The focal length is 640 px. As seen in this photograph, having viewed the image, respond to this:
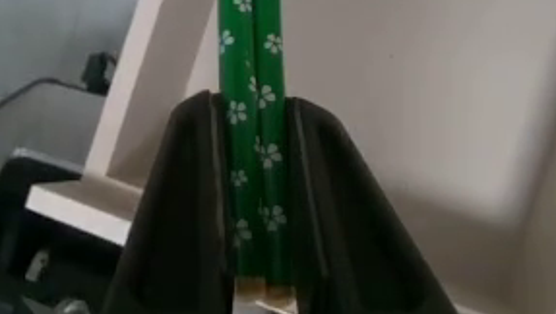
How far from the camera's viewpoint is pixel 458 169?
587mm

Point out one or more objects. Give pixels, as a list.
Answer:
- chopsticks (245, 0)

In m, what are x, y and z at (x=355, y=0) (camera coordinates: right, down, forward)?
(0.070, -0.145, 0.592)

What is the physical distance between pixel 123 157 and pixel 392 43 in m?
0.268

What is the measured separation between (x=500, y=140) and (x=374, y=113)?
0.111 m

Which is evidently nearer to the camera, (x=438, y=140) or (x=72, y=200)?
(x=72, y=200)

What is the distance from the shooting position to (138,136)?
510 mm

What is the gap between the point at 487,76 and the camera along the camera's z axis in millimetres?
584

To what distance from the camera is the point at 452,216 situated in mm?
585

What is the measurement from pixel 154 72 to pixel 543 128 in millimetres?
340

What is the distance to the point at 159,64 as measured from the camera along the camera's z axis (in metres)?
0.510

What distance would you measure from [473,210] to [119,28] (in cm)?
62.1

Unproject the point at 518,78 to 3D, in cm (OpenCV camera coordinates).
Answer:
(20.9, -7.0, 58.1)

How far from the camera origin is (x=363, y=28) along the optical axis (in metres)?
0.594

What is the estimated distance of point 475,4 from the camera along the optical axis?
581 mm

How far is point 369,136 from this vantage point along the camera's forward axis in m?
0.592

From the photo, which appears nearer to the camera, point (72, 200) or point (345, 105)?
point (72, 200)
